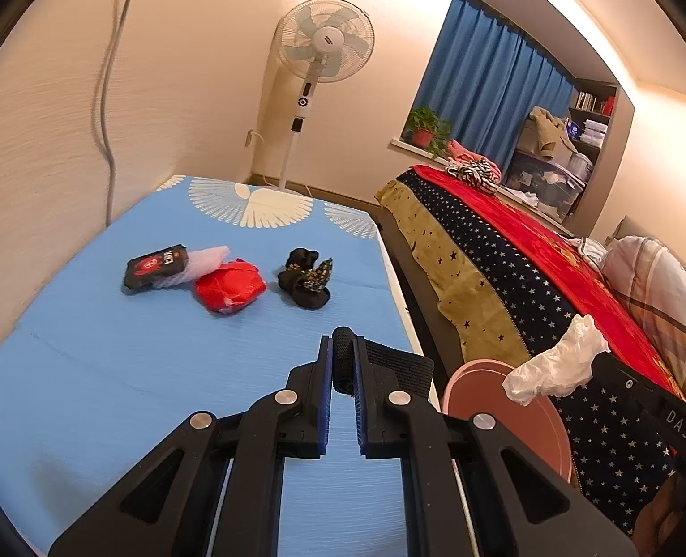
I'm trying to figure out if the light-blue mat seen at (x=120, y=364) or the crumpled red plastic wrapper seen at (x=229, y=290) is closer to the camera. Which?
The light-blue mat.

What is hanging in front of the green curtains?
The curtains are blue, not green.

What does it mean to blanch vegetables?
Boil briefly, then cool in ice water.

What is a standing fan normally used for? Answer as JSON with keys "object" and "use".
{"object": "standing fan", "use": "blowing air to cool a room"}

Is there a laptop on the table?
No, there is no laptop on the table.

